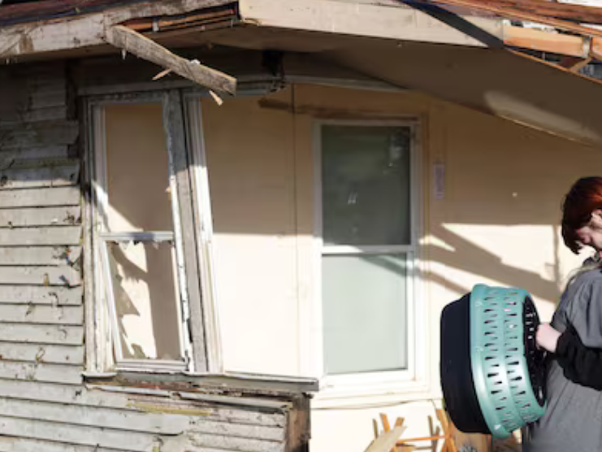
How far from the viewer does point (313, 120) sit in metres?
9.29

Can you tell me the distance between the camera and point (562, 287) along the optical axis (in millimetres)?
10366

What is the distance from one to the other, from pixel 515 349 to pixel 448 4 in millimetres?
3041

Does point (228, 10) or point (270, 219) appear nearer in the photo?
point (228, 10)

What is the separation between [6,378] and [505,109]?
363 cm

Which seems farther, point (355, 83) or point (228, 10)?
point (355, 83)

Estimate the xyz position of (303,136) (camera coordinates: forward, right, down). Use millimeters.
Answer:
(9264, 20, -579)

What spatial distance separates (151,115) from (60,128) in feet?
1.86

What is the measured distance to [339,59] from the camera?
8.18 metres

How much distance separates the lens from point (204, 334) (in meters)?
8.06

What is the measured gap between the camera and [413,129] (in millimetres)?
9660

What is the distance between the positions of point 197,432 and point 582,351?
3782 millimetres

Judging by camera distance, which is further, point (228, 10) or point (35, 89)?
point (35, 89)

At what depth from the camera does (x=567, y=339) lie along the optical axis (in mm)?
4578

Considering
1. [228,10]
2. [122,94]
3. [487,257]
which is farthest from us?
[487,257]

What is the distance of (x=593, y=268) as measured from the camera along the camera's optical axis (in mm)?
4771

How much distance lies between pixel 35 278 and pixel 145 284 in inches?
29.2

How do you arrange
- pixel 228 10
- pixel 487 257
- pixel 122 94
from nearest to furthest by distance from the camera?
pixel 228 10 < pixel 122 94 < pixel 487 257

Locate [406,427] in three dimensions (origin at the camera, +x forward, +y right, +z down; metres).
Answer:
(9.66, 0.73, 1.39)

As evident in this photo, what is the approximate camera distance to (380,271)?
9628mm

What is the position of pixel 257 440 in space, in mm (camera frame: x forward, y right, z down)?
(7561, -232, 1150)

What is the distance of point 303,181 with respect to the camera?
9.27 meters

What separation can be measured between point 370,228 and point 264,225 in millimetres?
807
